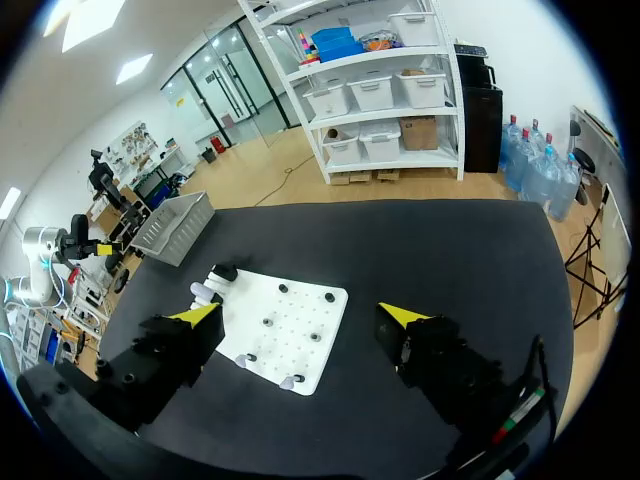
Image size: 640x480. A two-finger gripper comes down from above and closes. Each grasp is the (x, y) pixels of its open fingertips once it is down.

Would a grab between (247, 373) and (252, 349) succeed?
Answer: Yes

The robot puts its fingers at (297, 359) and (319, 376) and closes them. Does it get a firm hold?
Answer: No

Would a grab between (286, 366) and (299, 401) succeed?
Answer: Yes

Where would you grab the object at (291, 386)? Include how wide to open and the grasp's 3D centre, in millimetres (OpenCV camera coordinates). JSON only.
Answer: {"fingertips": [[285, 373], [306, 390]], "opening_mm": 37, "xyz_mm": [-14, 185, 216]}

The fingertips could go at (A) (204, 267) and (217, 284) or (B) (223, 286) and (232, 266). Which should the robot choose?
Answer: B

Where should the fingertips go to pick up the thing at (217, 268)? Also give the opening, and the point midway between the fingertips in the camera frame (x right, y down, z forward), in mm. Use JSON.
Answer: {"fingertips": [[235, 264], [237, 285]], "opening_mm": 55, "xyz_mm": [-135, 78, 382]}

